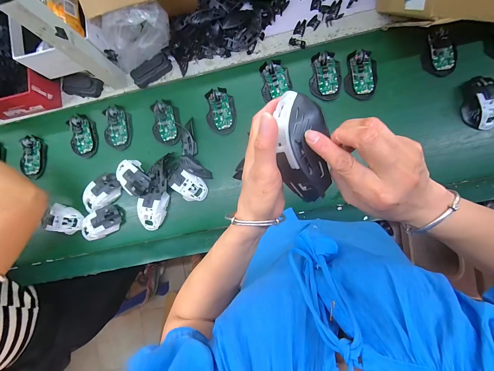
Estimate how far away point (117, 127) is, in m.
0.620
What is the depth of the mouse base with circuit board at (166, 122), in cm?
61.6
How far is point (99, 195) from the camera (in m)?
0.595
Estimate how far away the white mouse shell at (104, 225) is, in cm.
61.1
